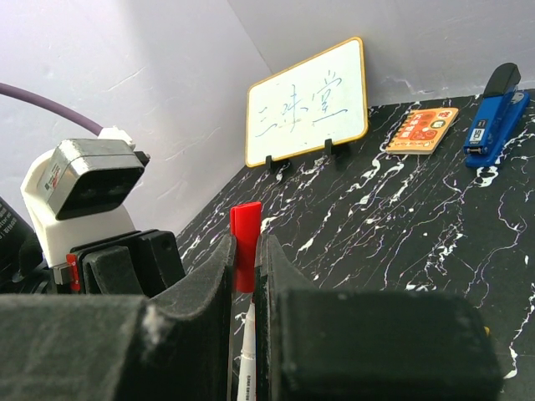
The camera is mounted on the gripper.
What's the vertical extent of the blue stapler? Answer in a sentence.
I'd say 5.8cm.
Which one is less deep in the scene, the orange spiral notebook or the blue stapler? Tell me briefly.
Should be the blue stapler.
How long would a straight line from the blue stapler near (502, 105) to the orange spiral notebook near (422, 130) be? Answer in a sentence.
It comes to 11.7cm.
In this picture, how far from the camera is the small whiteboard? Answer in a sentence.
It's 70.0cm away.
